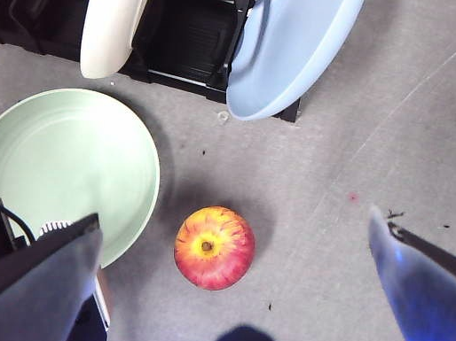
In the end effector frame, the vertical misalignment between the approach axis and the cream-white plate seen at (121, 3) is 0.065 m up.
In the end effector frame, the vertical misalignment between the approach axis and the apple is 0.128 m down.
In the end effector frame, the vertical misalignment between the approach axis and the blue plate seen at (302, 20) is 0.048 m up.
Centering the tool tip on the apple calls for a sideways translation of 0.019 m left.
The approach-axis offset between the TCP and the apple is 0.168 m.
